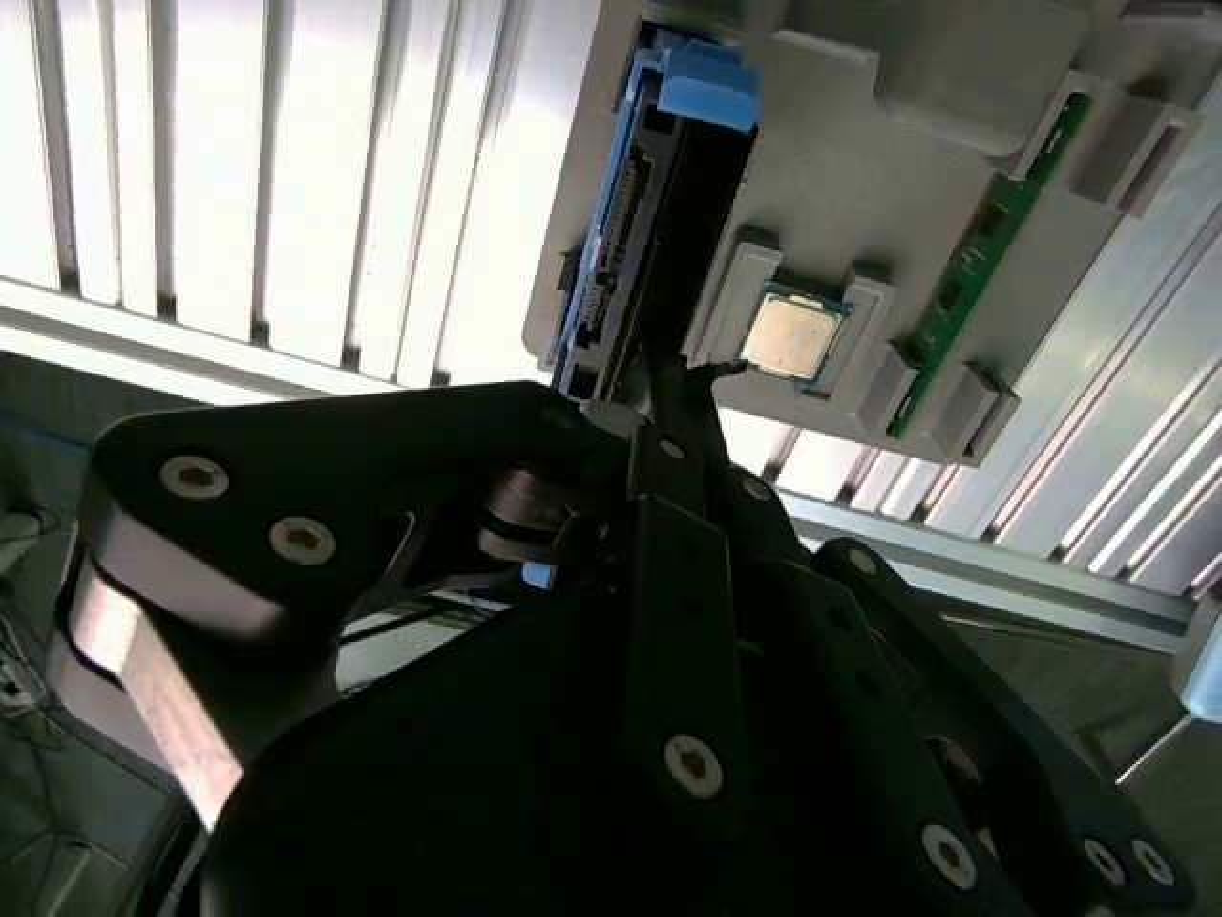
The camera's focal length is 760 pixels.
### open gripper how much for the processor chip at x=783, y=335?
roughly 3.3 cm

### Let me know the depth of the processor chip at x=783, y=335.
Depth: 29.8 cm.

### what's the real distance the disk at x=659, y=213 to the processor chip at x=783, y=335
It's about 16.7 cm.

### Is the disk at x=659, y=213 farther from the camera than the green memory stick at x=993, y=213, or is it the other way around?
The green memory stick is the more distant one.

